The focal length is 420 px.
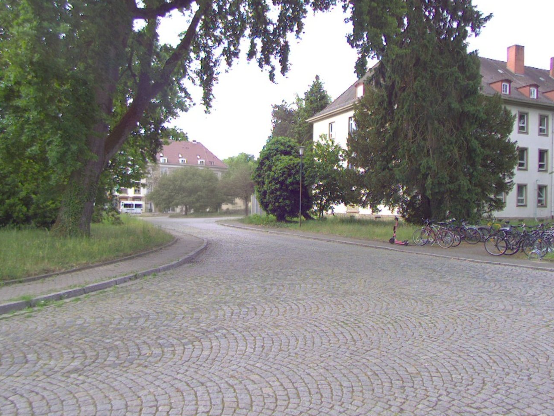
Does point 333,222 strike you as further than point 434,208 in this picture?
Yes

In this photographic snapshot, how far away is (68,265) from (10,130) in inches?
341

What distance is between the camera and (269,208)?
33.5m

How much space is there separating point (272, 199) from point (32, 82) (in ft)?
82.8

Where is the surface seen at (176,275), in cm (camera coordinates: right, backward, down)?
(-231, -953, 148)

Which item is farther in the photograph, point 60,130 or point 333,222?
point 333,222

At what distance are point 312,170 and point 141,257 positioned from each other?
21.1 meters

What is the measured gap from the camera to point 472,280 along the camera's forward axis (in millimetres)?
8998

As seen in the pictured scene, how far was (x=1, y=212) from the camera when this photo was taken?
763 inches

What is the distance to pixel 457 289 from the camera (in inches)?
315

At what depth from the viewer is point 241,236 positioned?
66.7 ft

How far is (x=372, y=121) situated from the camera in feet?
87.1

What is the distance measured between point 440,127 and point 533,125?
24.1 meters

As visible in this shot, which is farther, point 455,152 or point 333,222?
point 333,222

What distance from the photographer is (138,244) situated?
1360 centimetres

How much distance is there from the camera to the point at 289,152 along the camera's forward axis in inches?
1338

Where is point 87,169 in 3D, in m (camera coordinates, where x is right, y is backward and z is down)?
(-6.82, -14.84, -1.33)

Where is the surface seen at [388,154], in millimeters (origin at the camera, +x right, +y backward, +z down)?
(6554, -25626, -3057)

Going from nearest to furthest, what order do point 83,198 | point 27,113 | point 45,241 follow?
point 27,113 < point 45,241 < point 83,198

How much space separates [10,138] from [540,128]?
48.8 meters

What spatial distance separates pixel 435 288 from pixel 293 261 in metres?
4.24

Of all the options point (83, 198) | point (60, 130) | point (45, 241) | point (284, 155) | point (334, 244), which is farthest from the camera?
point (284, 155)

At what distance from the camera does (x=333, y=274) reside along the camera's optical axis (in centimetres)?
946
